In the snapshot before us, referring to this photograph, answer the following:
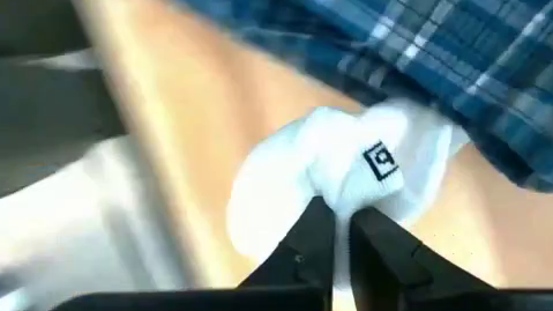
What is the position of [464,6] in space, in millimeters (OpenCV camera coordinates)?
(67, -53, 127)

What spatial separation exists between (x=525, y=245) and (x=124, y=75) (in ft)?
0.797

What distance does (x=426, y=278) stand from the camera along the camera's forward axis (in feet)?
0.199

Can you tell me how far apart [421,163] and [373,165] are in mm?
17

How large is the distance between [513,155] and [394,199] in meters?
0.053

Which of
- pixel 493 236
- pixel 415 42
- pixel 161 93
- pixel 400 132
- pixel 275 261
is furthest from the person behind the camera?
pixel 161 93

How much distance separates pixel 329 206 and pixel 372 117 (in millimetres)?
30

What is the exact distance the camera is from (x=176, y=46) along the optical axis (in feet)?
0.717

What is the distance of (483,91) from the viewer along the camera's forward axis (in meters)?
0.124

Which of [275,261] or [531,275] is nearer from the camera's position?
[275,261]

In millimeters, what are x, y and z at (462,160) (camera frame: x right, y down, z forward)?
(79, 2, 152)

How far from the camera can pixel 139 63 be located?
0.238 meters

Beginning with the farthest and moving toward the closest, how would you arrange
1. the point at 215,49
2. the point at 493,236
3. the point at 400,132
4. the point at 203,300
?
the point at 215,49 > the point at 493,236 > the point at 400,132 > the point at 203,300

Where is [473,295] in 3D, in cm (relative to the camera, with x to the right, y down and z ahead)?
(2.2, 1.6, 4.0)

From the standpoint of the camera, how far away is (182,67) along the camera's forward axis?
220 millimetres

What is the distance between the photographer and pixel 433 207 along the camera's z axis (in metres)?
0.165

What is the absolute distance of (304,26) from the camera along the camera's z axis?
15.2 cm

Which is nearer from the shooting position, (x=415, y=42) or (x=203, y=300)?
(x=203, y=300)

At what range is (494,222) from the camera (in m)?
0.153

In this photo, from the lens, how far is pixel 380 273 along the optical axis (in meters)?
0.071

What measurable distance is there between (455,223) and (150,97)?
18.9 cm

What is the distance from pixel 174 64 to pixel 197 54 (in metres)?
0.019

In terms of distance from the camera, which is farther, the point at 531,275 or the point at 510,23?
the point at 531,275
